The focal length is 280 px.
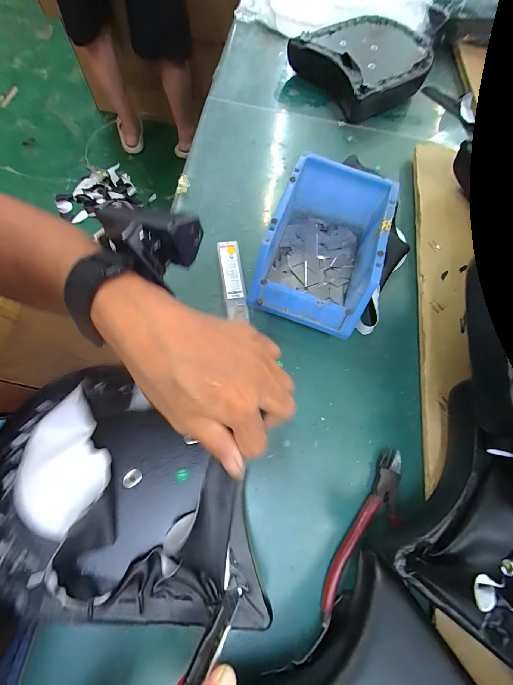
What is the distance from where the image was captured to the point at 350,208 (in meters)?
0.35

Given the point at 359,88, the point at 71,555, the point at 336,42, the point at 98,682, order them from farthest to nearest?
1. the point at 336,42
2. the point at 359,88
3. the point at 98,682
4. the point at 71,555

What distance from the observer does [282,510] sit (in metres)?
0.26

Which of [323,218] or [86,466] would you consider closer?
[86,466]

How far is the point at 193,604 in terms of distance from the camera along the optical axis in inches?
7.60

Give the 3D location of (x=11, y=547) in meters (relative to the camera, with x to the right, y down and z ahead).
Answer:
(-0.166, 0.139, 0.187)

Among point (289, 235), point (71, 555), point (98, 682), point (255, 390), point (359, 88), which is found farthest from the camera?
point (359, 88)

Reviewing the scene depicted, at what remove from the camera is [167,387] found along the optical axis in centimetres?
15.0

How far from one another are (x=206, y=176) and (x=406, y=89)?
0.37 meters

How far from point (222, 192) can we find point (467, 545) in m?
0.44

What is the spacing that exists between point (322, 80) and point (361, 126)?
3.90 inches

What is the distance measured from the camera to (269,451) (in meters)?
0.27

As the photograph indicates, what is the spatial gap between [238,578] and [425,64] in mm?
718

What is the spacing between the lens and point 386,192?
314 millimetres

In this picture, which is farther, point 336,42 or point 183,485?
point 336,42

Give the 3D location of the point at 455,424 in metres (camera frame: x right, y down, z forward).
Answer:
(0.185, 0.076, 0.258)

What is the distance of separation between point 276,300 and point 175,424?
0.17 meters

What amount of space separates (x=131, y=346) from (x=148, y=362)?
1.3cm

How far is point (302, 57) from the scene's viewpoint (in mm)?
452

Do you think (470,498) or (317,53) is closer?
(470,498)

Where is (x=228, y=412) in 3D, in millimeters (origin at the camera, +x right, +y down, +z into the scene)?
(-16, 41, 160)

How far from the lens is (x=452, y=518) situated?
214 mm

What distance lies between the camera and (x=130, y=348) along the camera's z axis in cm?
14.8
